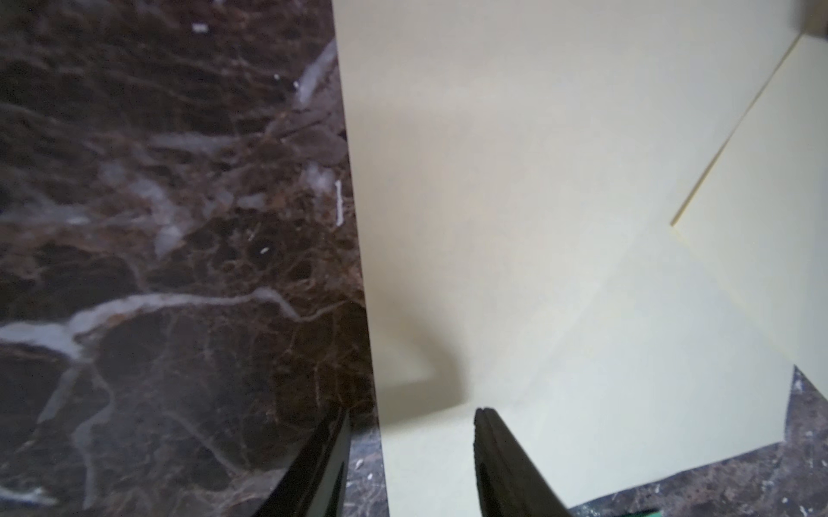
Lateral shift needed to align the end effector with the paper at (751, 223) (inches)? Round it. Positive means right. +5
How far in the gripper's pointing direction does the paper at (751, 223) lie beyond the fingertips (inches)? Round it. 2
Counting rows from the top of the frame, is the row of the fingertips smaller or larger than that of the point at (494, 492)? smaller
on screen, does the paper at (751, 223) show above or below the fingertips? above
